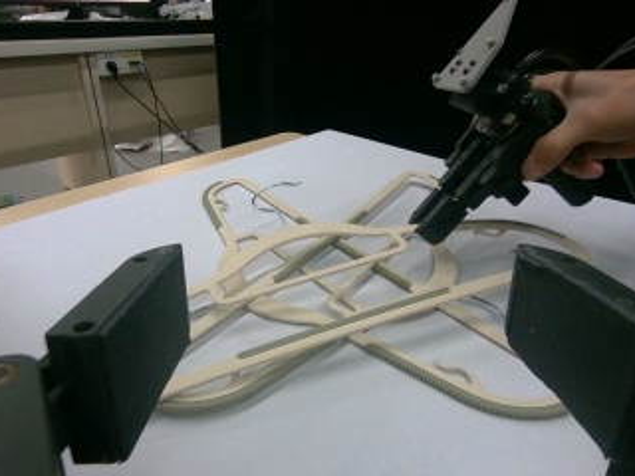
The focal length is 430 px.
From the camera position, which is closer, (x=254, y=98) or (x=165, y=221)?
(x=165, y=221)

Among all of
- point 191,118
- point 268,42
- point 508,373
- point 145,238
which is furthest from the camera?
point 191,118

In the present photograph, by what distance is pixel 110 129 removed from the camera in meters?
1.632

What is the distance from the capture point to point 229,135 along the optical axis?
5.077 feet

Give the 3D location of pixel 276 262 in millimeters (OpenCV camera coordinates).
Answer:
(-36, 22, 378)

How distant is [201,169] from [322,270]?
292mm

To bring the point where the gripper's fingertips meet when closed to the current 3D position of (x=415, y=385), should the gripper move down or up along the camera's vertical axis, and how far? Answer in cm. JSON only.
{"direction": "down", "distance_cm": 8.3}

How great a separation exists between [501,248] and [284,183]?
26.0cm

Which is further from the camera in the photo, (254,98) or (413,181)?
(254,98)

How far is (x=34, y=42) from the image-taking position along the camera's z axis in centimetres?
135.3

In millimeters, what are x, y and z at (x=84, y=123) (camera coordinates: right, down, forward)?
(-858, -420, 1568)

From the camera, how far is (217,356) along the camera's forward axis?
0.916 ft

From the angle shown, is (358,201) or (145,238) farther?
(358,201)

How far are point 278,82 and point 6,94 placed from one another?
0.884 meters

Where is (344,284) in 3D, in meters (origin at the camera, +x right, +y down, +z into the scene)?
(0.022, 0.038, 0.352)

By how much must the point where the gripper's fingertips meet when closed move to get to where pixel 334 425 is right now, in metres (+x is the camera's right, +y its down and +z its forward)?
(0.001, 0.096, 0.123)

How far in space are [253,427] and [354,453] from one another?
0.056 meters

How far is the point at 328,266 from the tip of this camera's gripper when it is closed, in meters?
0.263

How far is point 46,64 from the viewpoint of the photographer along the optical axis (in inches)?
55.71

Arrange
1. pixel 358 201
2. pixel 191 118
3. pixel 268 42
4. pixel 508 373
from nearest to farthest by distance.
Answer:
pixel 508 373 < pixel 358 201 < pixel 268 42 < pixel 191 118

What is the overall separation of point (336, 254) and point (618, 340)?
1.072 ft

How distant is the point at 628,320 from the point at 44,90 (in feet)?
5.776

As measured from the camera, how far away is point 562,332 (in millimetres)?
83

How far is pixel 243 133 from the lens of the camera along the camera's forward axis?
5.111 ft

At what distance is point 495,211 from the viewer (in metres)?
0.479

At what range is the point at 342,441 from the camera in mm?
229

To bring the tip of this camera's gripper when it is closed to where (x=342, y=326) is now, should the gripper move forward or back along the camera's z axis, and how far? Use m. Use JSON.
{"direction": "forward", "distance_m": 0.180}
